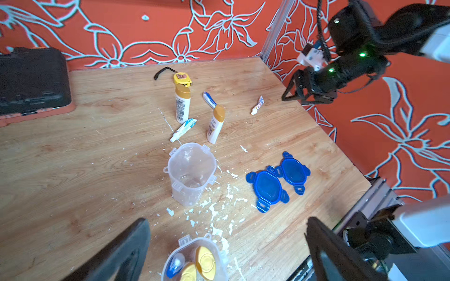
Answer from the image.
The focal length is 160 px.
By how much, and which way, is the smaller lid near (x=181, y=90) off to the side of the gripper?
Left 11.2 centimetres.
For alignment with the smaller lid near (x=181, y=90), how much vertical motion in the tool frame does the gripper need?
Up 0.7 centimetres.
Would the gripper still be short of the smaller lid near (x=181, y=90) after advancing 20 centimetres in the direction it points? (yes/no)
Yes.
